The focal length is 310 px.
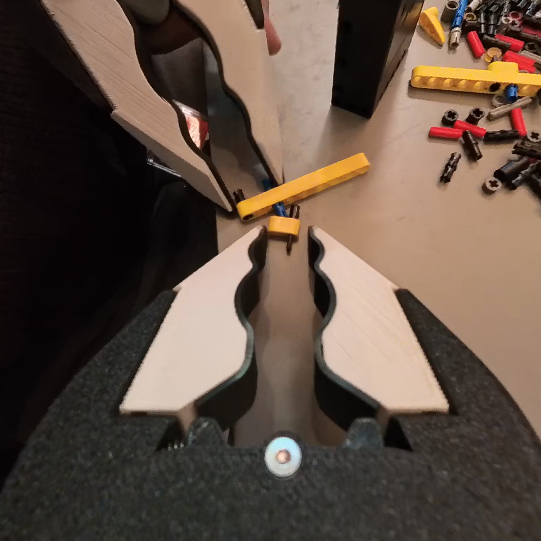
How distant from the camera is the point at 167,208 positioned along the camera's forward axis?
22.6 cm

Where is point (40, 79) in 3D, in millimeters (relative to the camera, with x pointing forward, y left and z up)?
(177, 126, 106)

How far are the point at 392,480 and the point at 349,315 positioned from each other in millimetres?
42

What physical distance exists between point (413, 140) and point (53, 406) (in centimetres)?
18.1

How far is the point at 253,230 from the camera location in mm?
128

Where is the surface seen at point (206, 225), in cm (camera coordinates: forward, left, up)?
(18.8, 3.7, 2.8)

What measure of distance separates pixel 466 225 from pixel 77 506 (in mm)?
168

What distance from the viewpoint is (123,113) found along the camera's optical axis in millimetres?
130

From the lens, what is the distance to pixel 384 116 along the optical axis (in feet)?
0.543

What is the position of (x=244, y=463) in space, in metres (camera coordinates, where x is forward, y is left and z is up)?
(0.053, 0.004, -0.032)

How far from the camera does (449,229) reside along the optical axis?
0.481ft

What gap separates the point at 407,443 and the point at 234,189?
139 mm

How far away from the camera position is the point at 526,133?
0.148 metres

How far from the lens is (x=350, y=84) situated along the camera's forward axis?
0.151 meters

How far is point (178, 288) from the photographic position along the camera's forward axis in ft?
0.327

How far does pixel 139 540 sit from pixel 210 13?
0.156 metres

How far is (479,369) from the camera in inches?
2.73
